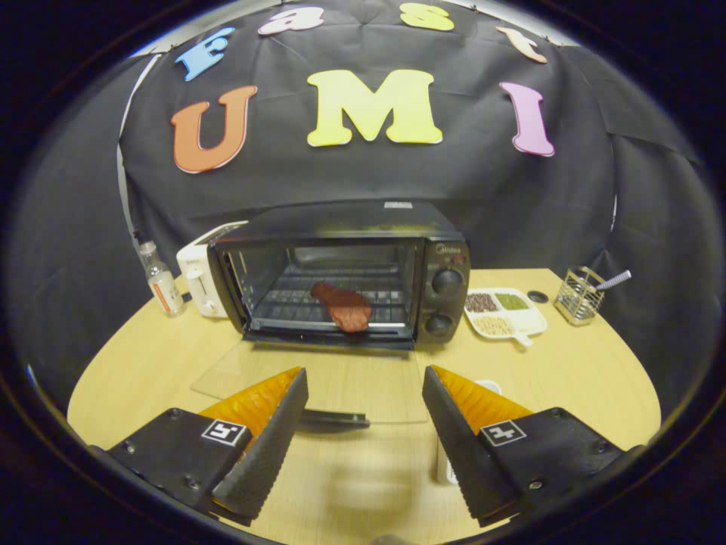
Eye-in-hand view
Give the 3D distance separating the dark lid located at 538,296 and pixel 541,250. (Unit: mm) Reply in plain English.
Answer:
Measured in 3D, the distance from the dark lid located at 538,296 to pixel 541,250 is 324 mm.
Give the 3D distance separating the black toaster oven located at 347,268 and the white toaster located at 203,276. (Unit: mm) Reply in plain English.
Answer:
Measured in 3D, the distance from the black toaster oven located at 347,268 to the white toaster located at 203,276 is 309 mm.
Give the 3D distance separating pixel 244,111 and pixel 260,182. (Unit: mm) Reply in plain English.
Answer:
Measured in 3D, the distance from pixel 244,111 to pixel 260,182 is 289 mm.
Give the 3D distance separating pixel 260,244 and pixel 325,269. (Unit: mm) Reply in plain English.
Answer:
Measured in 3D, the distance from pixel 260,244 to pixel 325,269 is 262 mm.
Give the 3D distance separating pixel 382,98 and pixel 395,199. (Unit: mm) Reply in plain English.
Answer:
Measured in 3D, the distance from pixel 382,98 to pixel 395,199 is 357 mm.
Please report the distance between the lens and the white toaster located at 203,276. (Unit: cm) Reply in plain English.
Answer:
From the viewpoint of this photo, the white toaster located at 203,276 is 38.5 cm away.
